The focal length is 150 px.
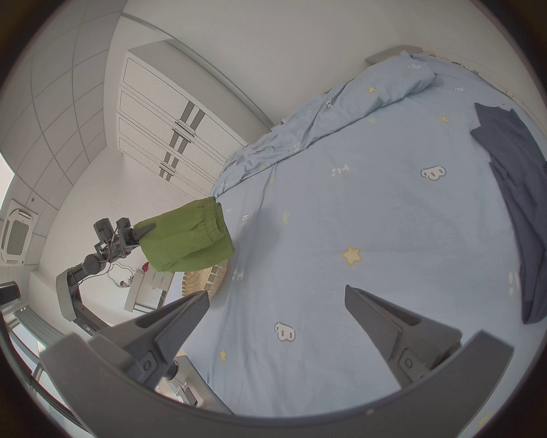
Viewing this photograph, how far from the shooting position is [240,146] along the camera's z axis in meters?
1.284

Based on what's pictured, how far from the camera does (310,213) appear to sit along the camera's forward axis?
372 mm

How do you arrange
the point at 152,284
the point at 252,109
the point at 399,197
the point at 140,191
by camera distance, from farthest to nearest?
1. the point at 152,284
2. the point at 140,191
3. the point at 252,109
4. the point at 399,197

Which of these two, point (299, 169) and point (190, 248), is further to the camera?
point (299, 169)

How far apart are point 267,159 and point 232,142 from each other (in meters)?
0.761

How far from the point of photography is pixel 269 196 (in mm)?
561

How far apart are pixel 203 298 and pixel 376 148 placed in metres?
0.459

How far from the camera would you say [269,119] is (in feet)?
4.785

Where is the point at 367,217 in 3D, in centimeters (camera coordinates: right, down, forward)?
(18.5, -0.4, 26.0)

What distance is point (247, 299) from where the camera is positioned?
1.195 ft

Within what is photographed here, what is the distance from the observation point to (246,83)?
1139 millimetres

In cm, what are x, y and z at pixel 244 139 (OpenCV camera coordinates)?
(-25.9, -71.6, 121.7)

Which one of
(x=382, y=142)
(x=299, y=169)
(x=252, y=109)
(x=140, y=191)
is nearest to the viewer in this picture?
(x=382, y=142)

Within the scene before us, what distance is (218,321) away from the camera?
1.285ft

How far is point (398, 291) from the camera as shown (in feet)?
0.540

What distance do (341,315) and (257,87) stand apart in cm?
178.0

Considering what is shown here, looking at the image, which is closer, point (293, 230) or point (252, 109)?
point (293, 230)

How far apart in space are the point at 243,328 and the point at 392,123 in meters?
0.700

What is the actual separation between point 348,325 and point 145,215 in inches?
122.80

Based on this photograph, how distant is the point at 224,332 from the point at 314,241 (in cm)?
36.5

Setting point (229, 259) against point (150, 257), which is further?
point (229, 259)

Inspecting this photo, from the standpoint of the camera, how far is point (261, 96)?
1249 mm

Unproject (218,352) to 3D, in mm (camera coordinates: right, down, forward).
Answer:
(-155, 380, 321)
